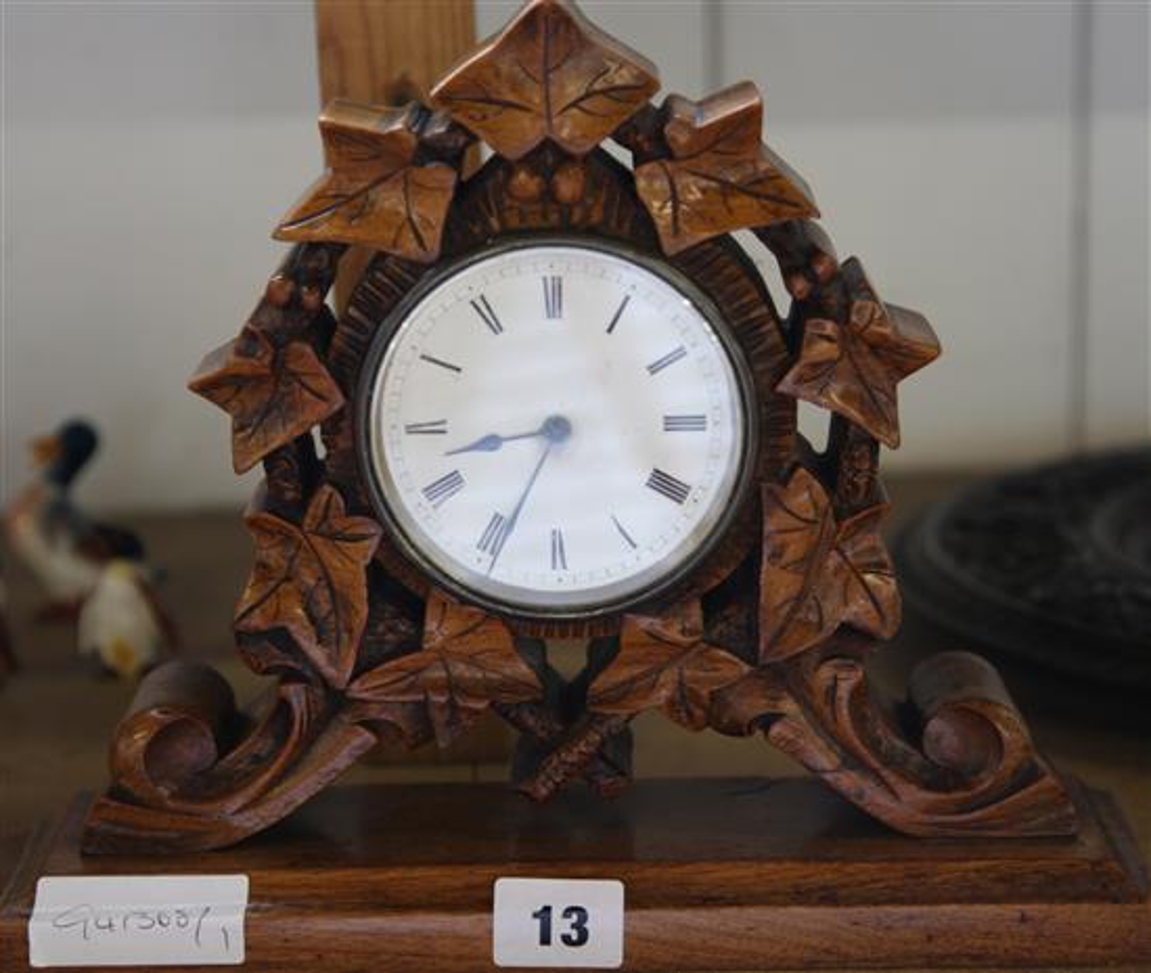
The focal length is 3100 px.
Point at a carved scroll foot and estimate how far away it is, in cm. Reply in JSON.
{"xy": [944, 752], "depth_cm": 74.9}
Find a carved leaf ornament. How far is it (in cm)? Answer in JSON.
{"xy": [312, 582], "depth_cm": 73.2}
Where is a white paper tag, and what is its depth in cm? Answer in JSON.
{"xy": [139, 921], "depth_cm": 72.8}
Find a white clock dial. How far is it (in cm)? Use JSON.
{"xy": [557, 427], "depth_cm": 72.3}
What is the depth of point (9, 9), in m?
1.02
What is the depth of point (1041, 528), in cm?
97.5
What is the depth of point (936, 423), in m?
1.11
